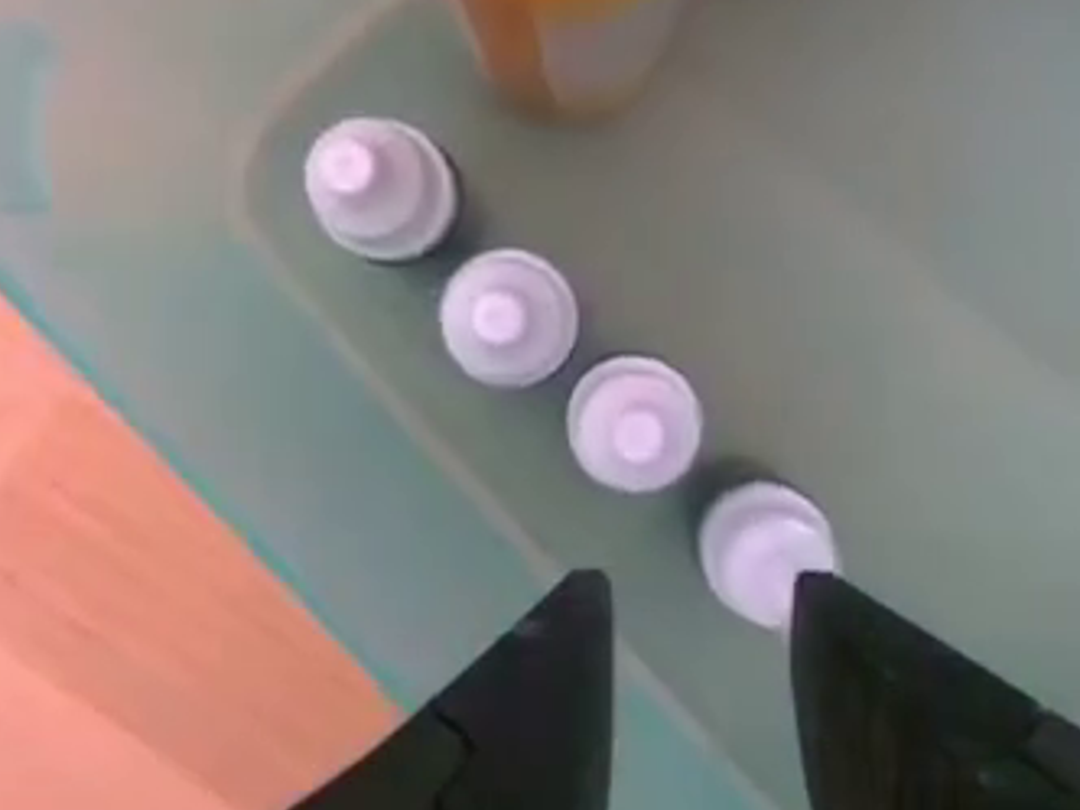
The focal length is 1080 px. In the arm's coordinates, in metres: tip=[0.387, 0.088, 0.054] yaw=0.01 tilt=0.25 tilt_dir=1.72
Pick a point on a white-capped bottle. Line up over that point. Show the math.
White-capped bottle: pixel (382, 180)
Where the gripper would land: (716, 542)
Gap right in the picture ≈ -0.045 m
Gap up in the picture ≈ 0.048 m
Picture right, in the arm's axes = (cos(yaw), sin(yaw)) = (cos(0.01), sin(0.01)) = (1.000, 0.010)
Picture up, in the arm's axes = (-sin(yaw), cos(yaw)) = (-0.010, 1.000)
Move = gap right * picture right + gap up * picture up = -0.045 * (1.000, 0.010) + 0.048 * (-0.010, 1.000) = (-0.045, 0.048) m
New position = tip + move = (0.387, 0.088) + (-0.045, 0.048) = (0.342, 0.136) m
Length of the move = sqrt((-0.045)^2 + 0.048^2) = 0.066 m
Lined up to begin with (within 0.02 m)? 0.066 >= 0.02, so no
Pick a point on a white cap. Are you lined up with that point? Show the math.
White cap: pixel (505, 310)
Where the gripper would land: (716, 542)
Gap right in the picture ≈ -0.028 m
Gap up in the picture ≈ 0.031 m
Picture right, in the arm's axes = (cos(yaw), sin(yaw)) = (cos(0.01), sin(0.01)) = (1.000, 0.010)
Picture up, in the arm's axes = (-sin(yaw), cos(yaw)) = (-0.010, 1.000)
Move = gap right * picture right + gap up * picture up = -0.028 * (1.000, 0.010) + 0.031 * (-0.010, 1.000) = (-0.028, 0.031) m
New position = tip + move = (0.387, 0.088) + (-0.028, 0.031) = (0.359, 0.119) m
Length of the move = sqrt((-0.028)^2 + 0.031^2) = 0.042 m
Lined up (within 0.02 m)? 0.042 >= 0.02, so no
